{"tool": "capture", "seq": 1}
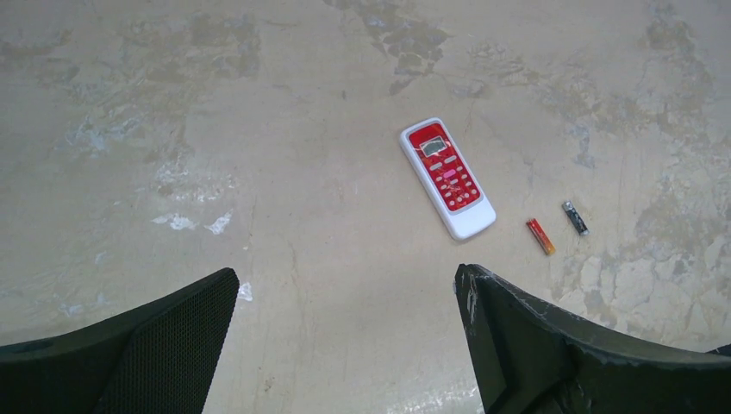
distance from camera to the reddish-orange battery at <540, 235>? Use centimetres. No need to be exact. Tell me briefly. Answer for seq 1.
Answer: 41 cm.
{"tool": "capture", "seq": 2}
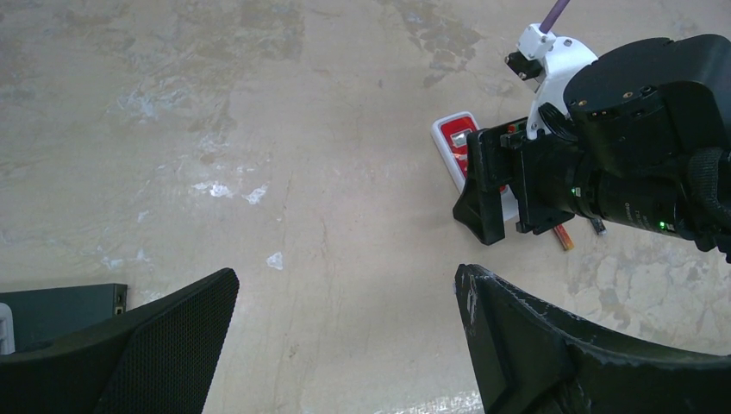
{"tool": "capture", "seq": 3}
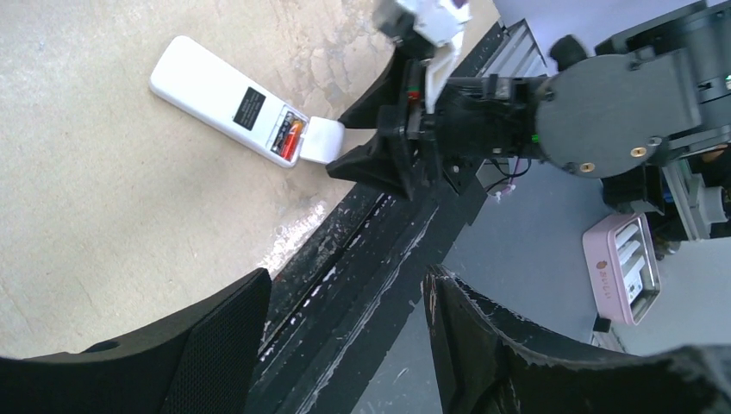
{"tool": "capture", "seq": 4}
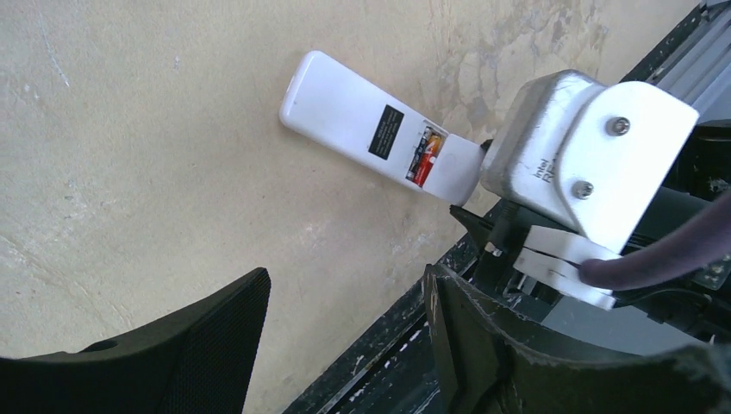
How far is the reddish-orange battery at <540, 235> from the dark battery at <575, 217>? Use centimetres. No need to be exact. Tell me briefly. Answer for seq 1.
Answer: Looks like 5 cm.
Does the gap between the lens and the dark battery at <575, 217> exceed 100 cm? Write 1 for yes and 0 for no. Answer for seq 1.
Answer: 0
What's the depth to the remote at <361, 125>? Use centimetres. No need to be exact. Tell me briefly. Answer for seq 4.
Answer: 26 cm.
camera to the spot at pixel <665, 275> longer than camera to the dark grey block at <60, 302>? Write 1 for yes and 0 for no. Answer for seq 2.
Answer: 1
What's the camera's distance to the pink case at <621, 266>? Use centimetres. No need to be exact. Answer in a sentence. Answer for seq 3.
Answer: The pink case at <621, 266> sits about 70 cm away.
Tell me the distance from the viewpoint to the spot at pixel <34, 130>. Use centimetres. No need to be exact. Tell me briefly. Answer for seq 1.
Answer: 35 cm or so.
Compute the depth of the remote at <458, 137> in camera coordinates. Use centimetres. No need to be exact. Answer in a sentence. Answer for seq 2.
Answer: The camera is 41 cm from the remote at <458, 137>.
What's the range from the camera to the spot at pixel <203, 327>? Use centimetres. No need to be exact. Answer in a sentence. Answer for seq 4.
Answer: That's 9 cm.
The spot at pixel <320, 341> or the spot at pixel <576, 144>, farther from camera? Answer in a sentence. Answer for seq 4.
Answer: The spot at pixel <320, 341> is further.
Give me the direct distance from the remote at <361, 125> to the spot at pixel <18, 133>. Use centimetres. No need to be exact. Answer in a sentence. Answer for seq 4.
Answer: It comes to 19 cm.
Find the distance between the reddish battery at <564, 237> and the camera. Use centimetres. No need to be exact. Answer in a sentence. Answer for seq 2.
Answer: The reddish battery at <564, 237> sits about 42 cm away.
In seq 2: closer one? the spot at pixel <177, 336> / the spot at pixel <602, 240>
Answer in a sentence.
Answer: The spot at pixel <177, 336> is closer.
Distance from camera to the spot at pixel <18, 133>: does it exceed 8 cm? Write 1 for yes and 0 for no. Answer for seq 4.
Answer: 1
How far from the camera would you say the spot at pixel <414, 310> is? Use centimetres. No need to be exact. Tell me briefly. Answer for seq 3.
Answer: Looks like 43 cm.
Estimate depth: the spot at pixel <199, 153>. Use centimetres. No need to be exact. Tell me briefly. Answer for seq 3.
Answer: About 31 cm from the camera.
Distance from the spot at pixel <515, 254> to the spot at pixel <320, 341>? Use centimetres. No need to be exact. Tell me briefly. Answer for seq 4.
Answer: Roughly 22 cm in a straight line.
